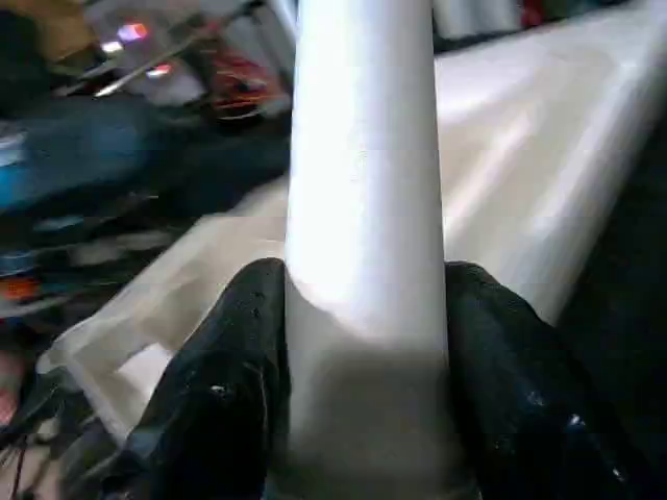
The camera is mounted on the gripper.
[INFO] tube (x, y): (x=365, y=156)
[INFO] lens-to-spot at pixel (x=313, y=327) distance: 0.085 metres
